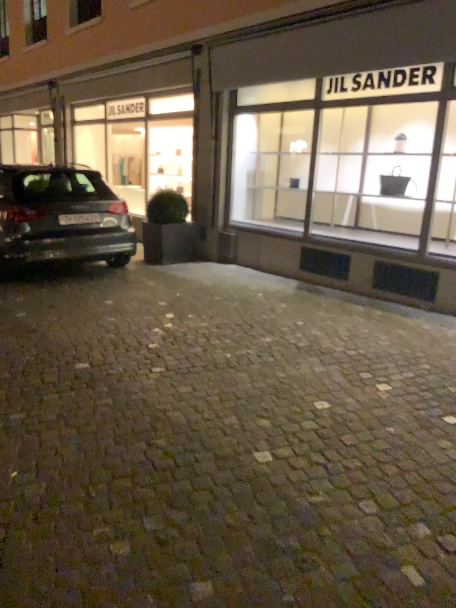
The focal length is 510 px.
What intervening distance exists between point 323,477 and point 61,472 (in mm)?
1228

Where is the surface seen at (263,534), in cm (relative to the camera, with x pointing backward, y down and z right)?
(-202, 94, 14)

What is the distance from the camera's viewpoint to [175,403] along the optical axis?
10.2 feet

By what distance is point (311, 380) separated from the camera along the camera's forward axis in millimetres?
3461

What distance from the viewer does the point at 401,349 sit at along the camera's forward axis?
4027 mm

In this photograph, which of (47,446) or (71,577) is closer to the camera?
(71,577)

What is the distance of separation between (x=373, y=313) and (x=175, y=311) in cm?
190

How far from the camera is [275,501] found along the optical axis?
2.22 m

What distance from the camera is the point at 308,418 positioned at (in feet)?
9.66

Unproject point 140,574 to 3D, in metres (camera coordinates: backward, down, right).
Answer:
(-1.81, 0.98, -0.31)

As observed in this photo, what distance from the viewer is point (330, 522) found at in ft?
6.84

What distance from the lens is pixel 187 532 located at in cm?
202

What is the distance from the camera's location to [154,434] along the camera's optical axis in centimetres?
275

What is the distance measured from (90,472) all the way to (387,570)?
1.36 meters

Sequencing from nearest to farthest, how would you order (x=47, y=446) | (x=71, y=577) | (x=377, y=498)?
1. (x=71, y=577)
2. (x=377, y=498)
3. (x=47, y=446)

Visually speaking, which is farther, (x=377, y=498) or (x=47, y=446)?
(x=47, y=446)

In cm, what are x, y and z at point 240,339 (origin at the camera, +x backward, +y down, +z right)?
(-422, 35, 11)

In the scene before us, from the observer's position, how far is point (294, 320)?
15.3ft

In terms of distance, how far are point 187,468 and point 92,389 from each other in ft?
3.56

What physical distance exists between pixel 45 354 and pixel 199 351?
3.83 ft

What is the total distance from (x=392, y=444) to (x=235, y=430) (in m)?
0.83

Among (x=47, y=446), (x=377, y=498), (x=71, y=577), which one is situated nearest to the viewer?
(x=71, y=577)
